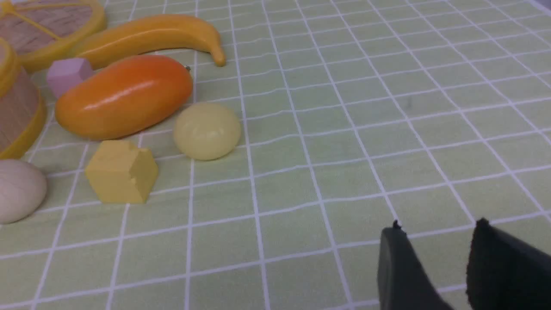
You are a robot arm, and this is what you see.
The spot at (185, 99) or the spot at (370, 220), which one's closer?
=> The spot at (370, 220)
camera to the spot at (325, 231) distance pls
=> 26.5 centimeters
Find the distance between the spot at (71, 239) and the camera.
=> 27.9 centimeters
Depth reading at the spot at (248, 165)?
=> 32.1 centimeters
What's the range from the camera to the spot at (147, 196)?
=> 30.1 centimeters
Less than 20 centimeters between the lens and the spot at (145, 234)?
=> No
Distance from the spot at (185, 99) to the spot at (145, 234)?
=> 14.5 centimeters
